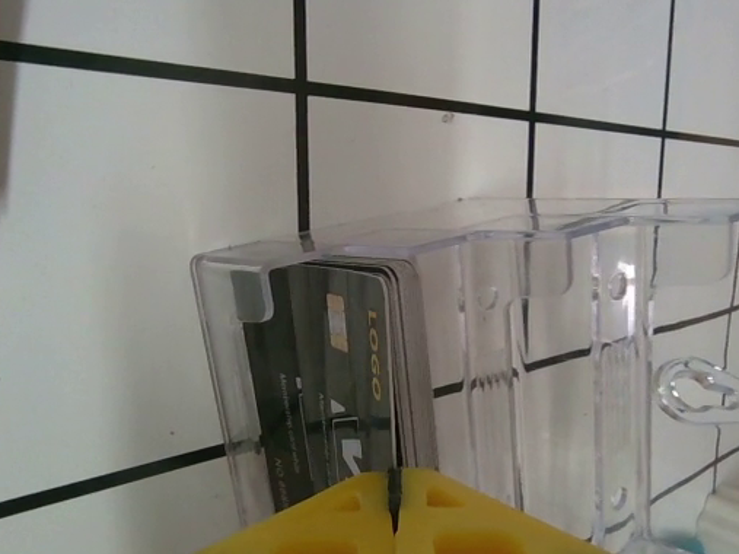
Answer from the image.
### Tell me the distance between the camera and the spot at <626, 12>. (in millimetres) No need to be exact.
Depth: 248 millimetres.

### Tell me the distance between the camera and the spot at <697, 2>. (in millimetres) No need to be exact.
Depth: 282 millimetres.

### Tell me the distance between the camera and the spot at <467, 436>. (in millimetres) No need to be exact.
Depth: 218 millimetres.

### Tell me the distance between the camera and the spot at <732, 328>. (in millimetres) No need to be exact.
Depth: 350 millimetres.

